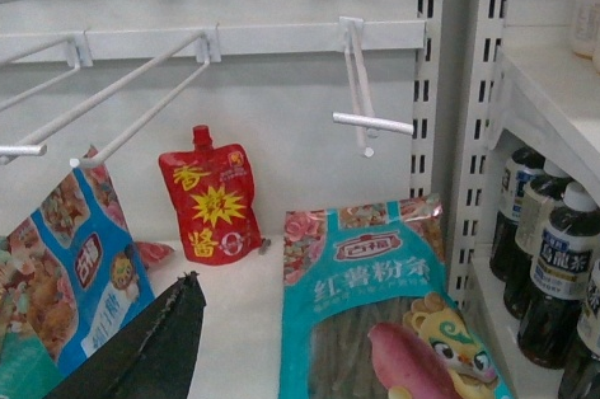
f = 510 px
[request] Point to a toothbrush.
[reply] not in this picture
